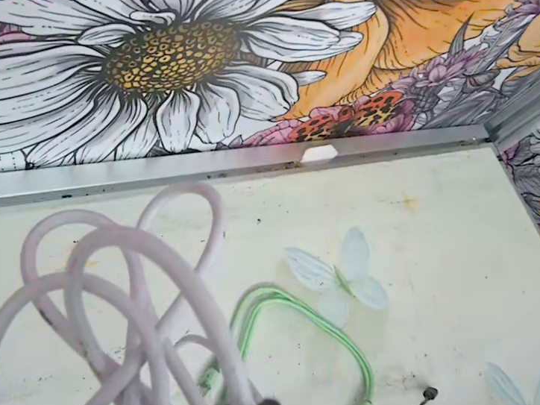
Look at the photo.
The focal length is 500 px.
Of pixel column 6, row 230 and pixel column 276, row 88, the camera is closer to pixel column 6, row 230.
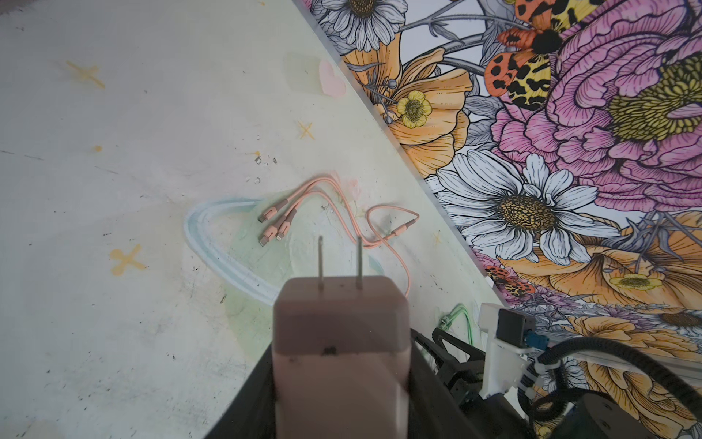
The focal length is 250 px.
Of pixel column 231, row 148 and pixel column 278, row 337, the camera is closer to pixel column 278, row 337.
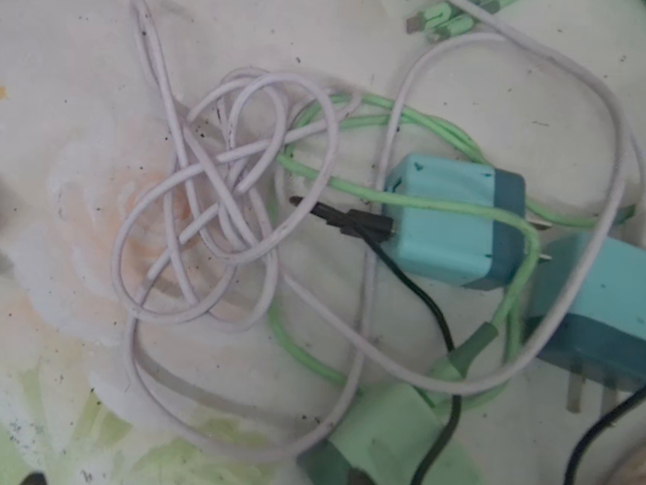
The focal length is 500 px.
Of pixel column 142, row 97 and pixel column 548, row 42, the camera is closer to pixel column 142, row 97.
